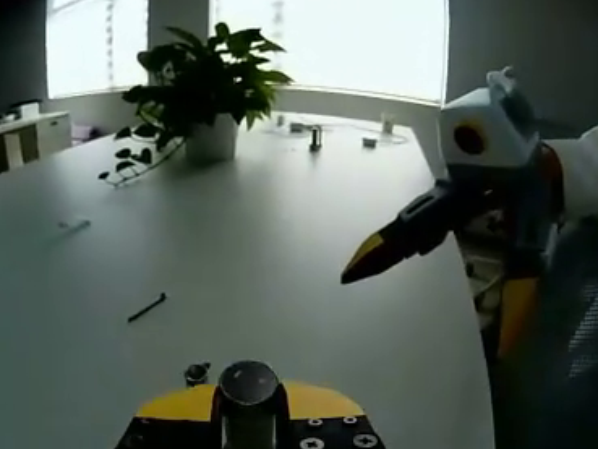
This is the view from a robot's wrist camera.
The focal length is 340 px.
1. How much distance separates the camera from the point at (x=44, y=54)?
The point at (x=44, y=54) sits about 2929mm away.
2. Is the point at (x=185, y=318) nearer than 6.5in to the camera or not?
no
